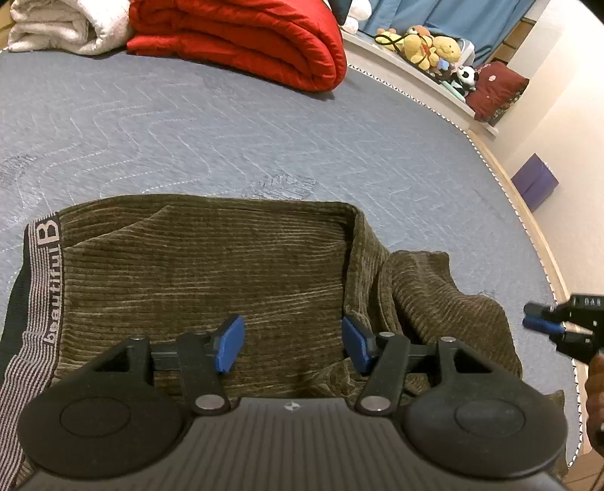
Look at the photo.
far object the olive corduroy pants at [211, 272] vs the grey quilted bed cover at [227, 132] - the grey quilted bed cover
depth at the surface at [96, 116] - 34.1 cm
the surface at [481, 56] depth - 117.4 cm
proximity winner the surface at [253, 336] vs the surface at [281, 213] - the surface at [253, 336]
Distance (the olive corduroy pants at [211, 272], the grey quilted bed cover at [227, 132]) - 26.8 cm
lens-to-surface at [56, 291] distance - 18.4 cm
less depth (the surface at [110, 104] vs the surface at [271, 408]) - the surface at [271, 408]
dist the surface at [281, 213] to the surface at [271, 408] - 30.5 cm
